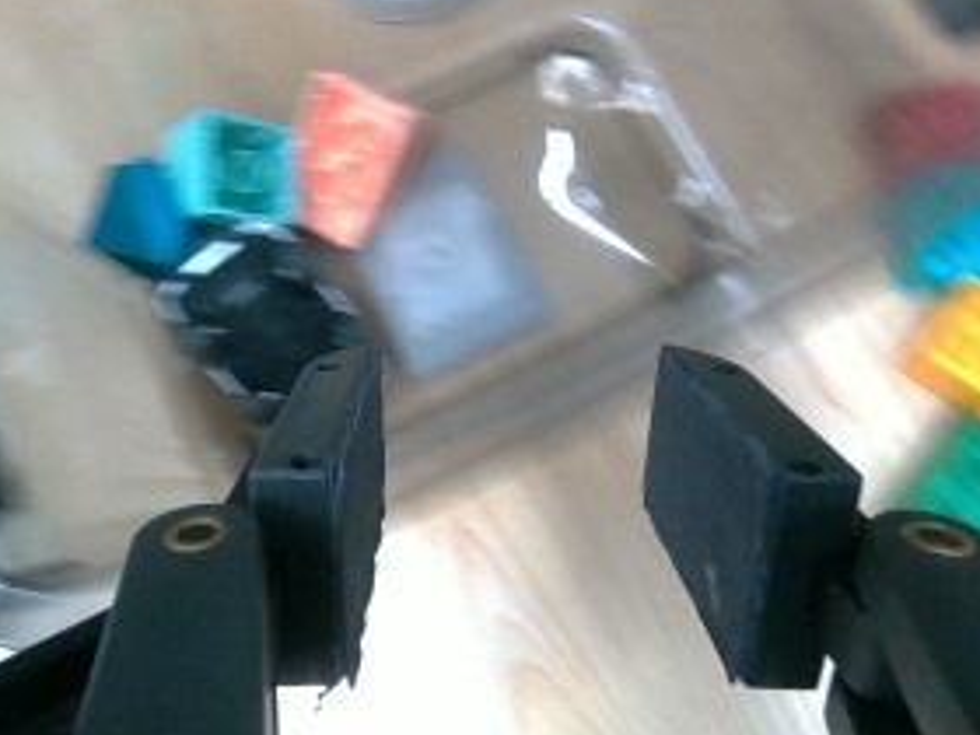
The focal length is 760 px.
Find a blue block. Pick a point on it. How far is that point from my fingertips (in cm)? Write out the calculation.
Where the fingertips would meet: at (503, 417), depth ≈ 11.2 cm
Blue block: at (229, 155), depth ≈ 23.9 cm
Forward = object depth - fingertip depth = 23.9 - 11.2 = 12.7 cm
Right of the fingertips ≈ -7.6 cm
Down from the fingertips ≈ -7.5 cm
Distance = √(forward² + right² + down²) = √(12.7² + (-7.6)² + (-7.5)²) = 16.6 cm
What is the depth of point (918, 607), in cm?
6.0
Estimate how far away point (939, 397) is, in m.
0.247
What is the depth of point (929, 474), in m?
0.234
